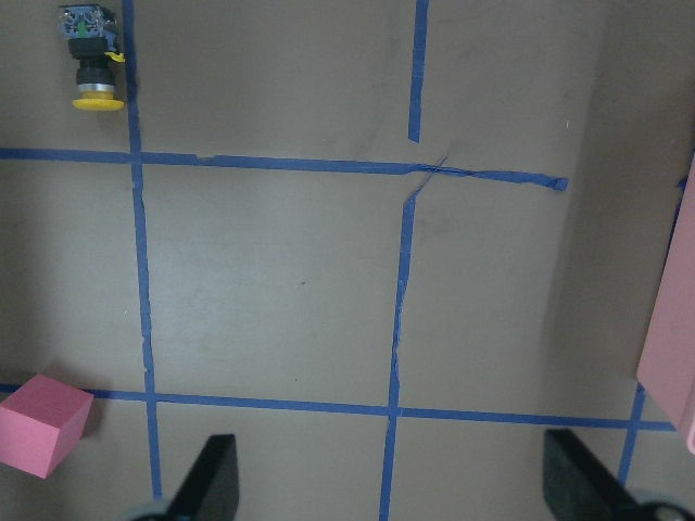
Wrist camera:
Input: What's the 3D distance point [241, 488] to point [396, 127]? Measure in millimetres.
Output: Around 401 millimetres
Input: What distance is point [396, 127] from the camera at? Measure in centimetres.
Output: Around 42.9 centimetres
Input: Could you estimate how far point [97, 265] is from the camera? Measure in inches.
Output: Around 18.6 inches
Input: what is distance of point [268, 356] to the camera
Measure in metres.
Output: Around 0.491 metres
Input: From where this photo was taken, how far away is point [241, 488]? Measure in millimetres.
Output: Around 533 millimetres
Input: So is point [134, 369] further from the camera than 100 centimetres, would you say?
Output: No
